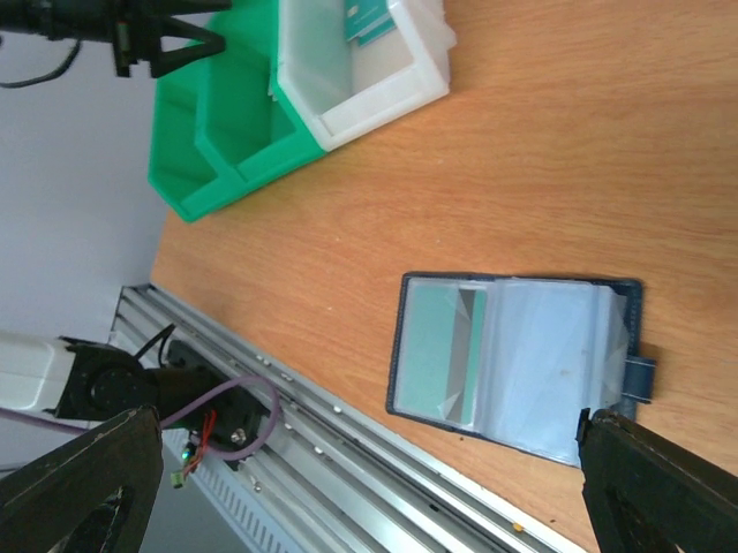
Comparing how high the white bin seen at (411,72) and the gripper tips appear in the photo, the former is higher.
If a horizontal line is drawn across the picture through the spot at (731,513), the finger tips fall above it.
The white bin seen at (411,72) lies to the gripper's right.
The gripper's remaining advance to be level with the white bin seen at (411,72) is 0.267 m.
